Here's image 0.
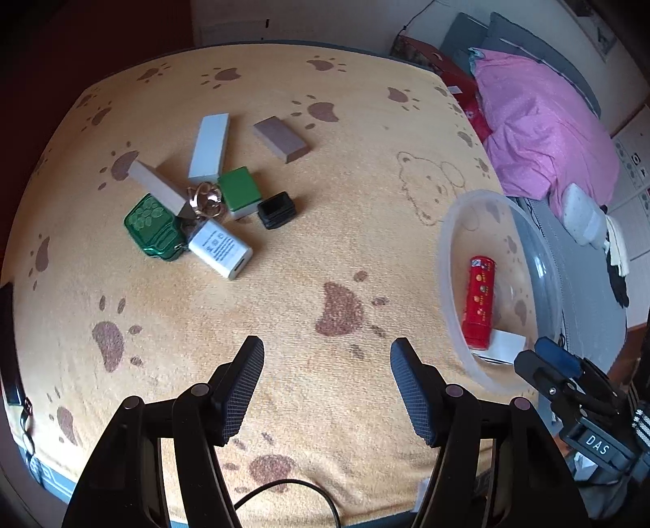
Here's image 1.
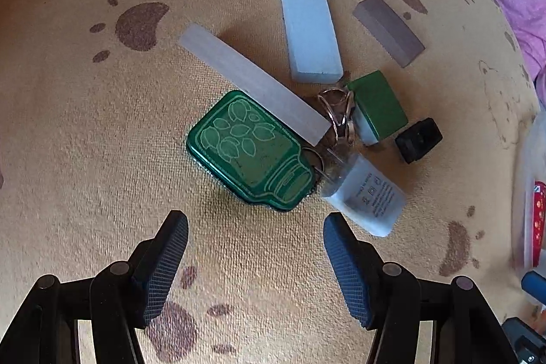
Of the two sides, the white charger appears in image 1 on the right.
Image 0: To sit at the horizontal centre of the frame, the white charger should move right.
